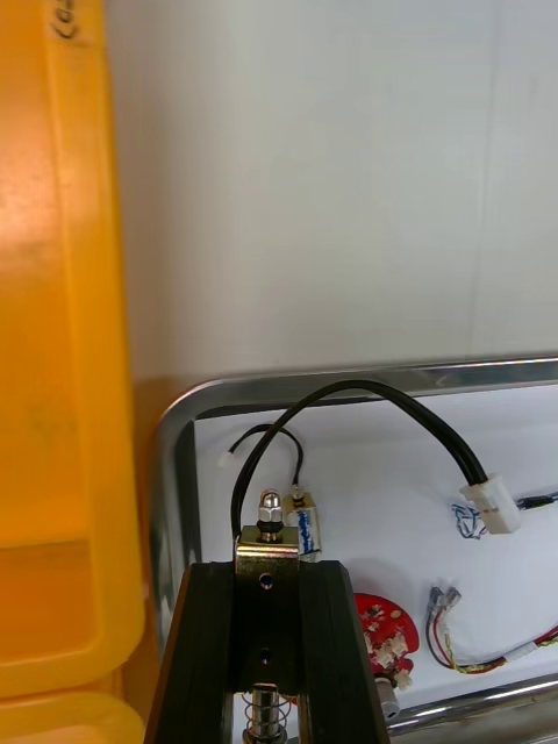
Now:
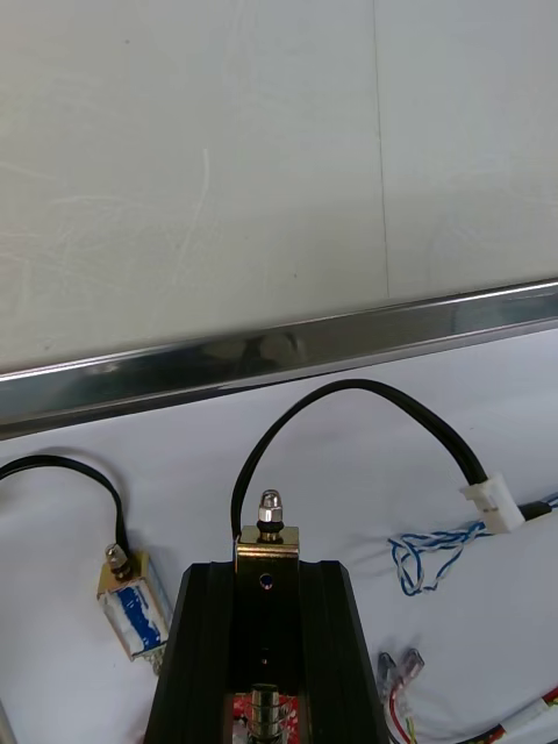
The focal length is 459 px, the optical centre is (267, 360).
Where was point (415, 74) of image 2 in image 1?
[499, 226]
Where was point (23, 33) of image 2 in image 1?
[299, 193]
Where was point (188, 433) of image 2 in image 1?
[344, 422]
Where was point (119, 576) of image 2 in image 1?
[296, 503]
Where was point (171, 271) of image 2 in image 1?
[350, 326]
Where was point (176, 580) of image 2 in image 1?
[319, 515]
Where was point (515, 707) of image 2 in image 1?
[516, 644]
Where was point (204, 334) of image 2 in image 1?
[361, 364]
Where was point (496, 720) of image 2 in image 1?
[502, 652]
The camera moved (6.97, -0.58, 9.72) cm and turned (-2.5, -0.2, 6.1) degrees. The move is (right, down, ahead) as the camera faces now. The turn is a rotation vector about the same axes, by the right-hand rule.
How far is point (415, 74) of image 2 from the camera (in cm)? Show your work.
In image 1: (499, 226)
Lens distortion: small
Corrected for the turn = (499, 226) rotated by (2.5, 0.2, -6.1) degrees = (488, 179)
Disparity in y = 179 - 74 = 105 px
Pixels from centre = 179 - 360 = -181 px
Depth = (focal length * move down - pixels from centre * move ahead) / disparity = (459 * (-0.58) - (-181) * 9.72) / 105 = (-266.22 - (-1759.32)) / 105 = 1493.1 / 105 = 14.2 cm
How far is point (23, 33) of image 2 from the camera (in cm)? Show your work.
In image 1: (299, 193)
Lens distortion: too large to triangulate
Estimated depth: about 11.7 cm
